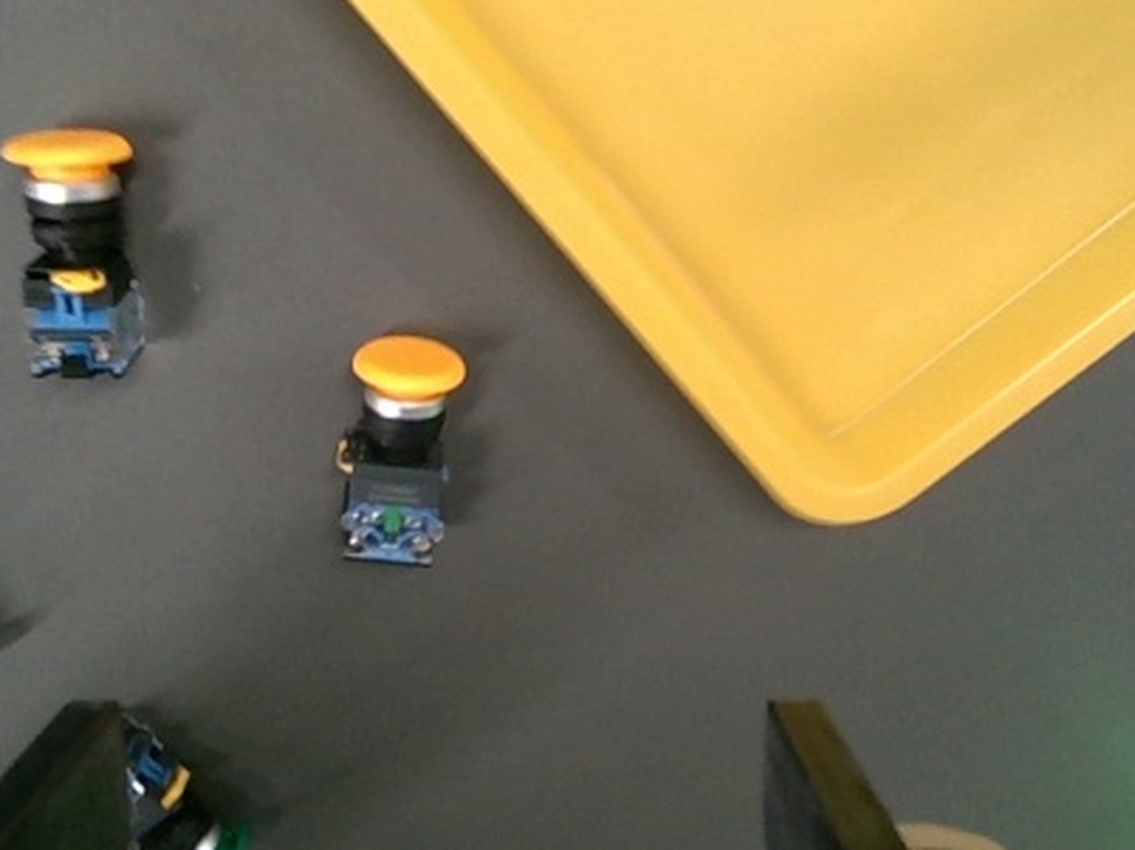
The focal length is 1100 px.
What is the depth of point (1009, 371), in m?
0.40
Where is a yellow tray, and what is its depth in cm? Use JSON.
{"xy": [899, 24], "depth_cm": 37.5}
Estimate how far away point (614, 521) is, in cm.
43.6
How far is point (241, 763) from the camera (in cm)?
46.2
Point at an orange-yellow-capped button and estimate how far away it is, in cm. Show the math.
Position in the image: (57, 153)
Endpoints: (1, 155), (131, 155)
Span in pixels = 131 - 1 = 130 px
Real span ~ 4.0 cm
Depth = focal length * real span / span in pixels = 1100 * 4.0 / 130 = 33.8 cm
